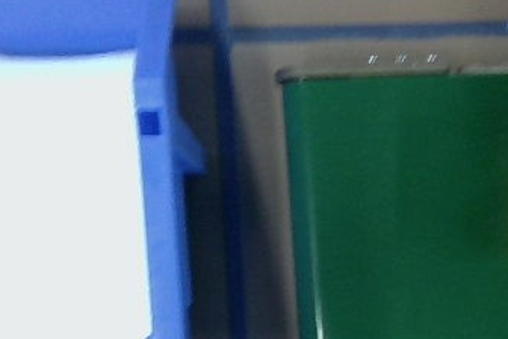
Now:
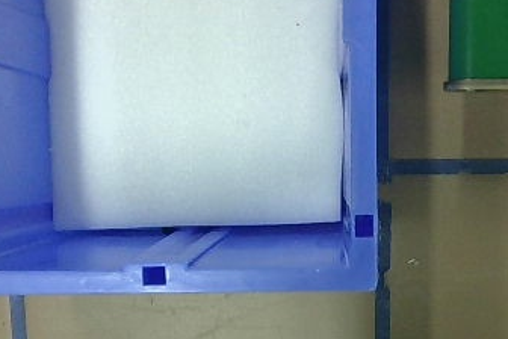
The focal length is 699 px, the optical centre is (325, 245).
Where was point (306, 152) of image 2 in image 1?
out of view
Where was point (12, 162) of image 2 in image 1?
out of view
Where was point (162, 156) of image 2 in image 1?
out of view
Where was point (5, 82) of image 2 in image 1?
out of view
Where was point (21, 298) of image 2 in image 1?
out of view
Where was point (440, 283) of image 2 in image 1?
out of view
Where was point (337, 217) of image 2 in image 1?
out of view
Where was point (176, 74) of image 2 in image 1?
out of view
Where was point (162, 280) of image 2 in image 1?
out of view
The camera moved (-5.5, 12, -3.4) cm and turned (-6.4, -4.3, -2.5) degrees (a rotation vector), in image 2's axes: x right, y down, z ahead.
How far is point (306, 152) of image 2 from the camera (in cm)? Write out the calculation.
In image 1: out of view, so can't triangulate
Estimated depth ≈ 41.7 cm
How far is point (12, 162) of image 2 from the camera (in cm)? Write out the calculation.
In image 1: out of view, so can't triangulate
Estimated depth ≈ 37.2 cm
